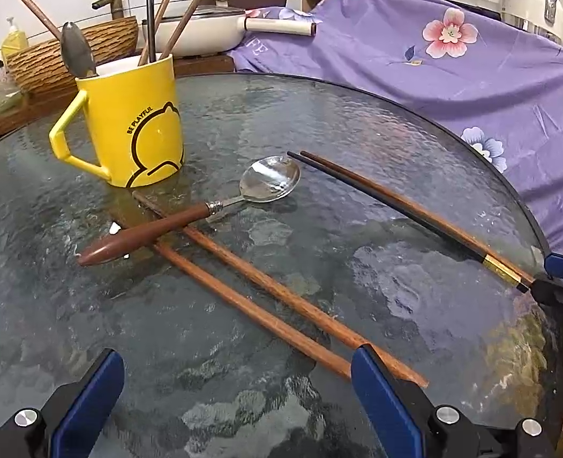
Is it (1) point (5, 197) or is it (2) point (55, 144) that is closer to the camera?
(2) point (55, 144)

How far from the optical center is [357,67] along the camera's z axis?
2.374 ft

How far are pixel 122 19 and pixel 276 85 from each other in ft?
1.618

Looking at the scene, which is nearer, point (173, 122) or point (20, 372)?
point (20, 372)

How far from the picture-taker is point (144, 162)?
0.256 meters

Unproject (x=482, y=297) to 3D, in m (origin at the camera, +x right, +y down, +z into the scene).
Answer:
(0.135, 0.041, 0.185)

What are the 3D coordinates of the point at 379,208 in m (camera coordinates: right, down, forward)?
(0.078, -0.017, 0.252)

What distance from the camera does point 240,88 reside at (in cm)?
50.3

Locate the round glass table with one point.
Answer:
(36, 305)

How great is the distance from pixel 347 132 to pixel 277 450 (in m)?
0.336

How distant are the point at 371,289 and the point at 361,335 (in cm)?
3.4

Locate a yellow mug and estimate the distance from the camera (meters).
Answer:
(137, 126), 0.233 meters

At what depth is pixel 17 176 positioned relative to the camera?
29.9cm

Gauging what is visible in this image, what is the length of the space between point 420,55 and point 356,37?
214 millimetres

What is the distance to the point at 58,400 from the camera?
6.6cm

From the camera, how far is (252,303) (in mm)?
170

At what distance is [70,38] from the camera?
17.3 centimetres

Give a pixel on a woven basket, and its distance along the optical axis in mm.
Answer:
(35, 65), 548 mm

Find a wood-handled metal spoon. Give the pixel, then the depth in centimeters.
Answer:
(186, 214), 21.8 centimeters

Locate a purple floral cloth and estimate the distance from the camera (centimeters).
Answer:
(480,75), 59.2 centimeters

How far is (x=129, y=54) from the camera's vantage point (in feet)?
2.422

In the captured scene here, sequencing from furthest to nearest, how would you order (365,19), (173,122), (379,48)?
(365,19), (379,48), (173,122)
